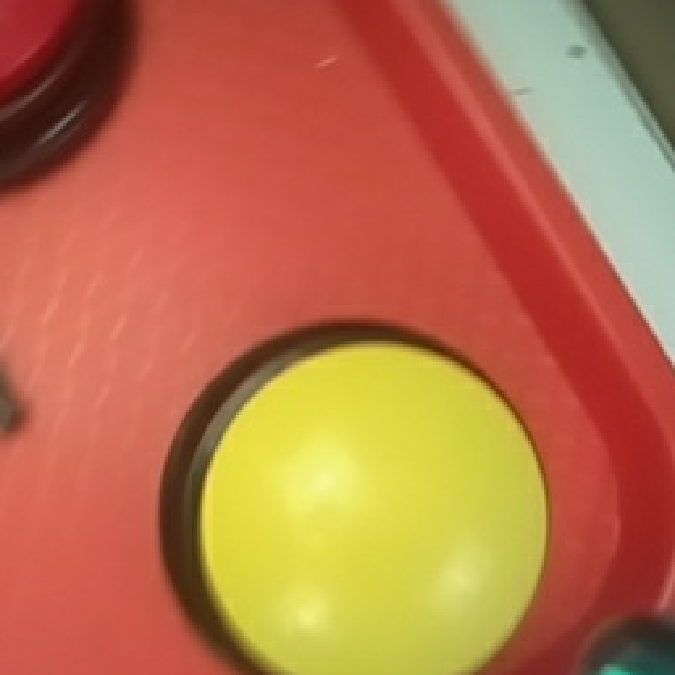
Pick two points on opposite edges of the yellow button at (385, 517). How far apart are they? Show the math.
Actual size ≈ 8.0 cm
Edge pixels: (161, 517), (550, 517)
Size in pixels = 550 − 161 = 389 px
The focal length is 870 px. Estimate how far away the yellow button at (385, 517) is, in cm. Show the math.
Distance from the camera = focal length × actual size / size in pixels = 870 × 8.0 / 389 = 17.9 cm
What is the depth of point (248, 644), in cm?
16.9
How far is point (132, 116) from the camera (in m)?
0.209
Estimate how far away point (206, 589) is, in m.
0.172
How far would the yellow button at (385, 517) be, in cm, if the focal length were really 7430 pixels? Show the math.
Distance from the camera = focal length × actual size / size in pixels = 7430 × 8.0 / 389 = 152.8 cm
